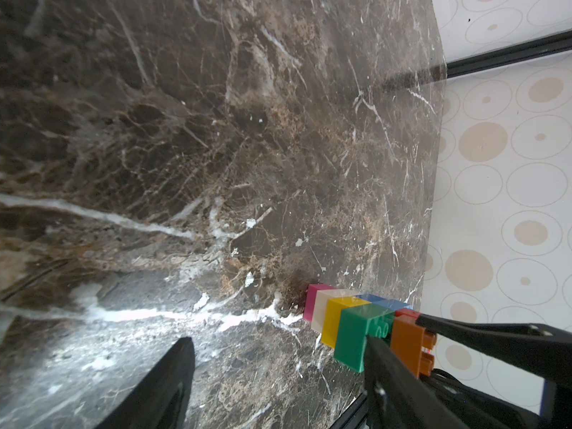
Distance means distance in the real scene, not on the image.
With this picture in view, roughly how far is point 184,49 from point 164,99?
3.0 centimetres

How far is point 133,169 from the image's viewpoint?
0.373 feet

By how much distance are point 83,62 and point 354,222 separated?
281mm

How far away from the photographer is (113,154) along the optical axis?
10.7cm

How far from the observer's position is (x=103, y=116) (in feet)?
0.339

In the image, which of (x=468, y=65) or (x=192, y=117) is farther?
(x=468, y=65)

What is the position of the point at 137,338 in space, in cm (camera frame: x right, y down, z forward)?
(-7.7, 6.0, 12.1)

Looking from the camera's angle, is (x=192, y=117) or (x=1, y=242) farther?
(x=192, y=117)

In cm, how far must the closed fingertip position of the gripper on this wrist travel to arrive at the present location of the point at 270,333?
11.5

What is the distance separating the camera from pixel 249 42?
0.527 feet

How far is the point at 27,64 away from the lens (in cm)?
8.5

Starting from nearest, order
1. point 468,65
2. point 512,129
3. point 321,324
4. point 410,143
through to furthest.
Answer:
point 321,324, point 410,143, point 512,129, point 468,65

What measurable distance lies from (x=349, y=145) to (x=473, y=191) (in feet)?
1.983

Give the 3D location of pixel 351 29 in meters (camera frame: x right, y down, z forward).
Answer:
(0.071, -0.189, 0.264)

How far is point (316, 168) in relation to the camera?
23.4 cm

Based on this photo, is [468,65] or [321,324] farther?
[468,65]

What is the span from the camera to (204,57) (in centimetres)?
13.7

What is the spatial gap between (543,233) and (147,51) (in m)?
0.845

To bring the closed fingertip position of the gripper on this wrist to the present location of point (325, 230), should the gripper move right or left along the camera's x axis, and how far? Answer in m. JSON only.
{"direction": "right", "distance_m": 0.045}

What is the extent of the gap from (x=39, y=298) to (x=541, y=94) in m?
0.959

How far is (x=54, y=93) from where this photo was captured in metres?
0.091

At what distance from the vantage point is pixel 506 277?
62.9 cm

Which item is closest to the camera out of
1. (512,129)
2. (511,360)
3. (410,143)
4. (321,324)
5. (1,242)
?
(1,242)

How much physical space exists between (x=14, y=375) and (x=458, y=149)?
0.903m

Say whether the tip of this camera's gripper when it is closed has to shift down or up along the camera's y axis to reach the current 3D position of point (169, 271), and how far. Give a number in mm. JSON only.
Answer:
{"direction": "up", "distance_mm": 21}

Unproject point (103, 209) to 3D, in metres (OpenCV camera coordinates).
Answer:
(-0.083, -0.002, 0.106)

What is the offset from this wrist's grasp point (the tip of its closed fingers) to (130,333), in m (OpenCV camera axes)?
(-0.076, 0.006, 0.023)
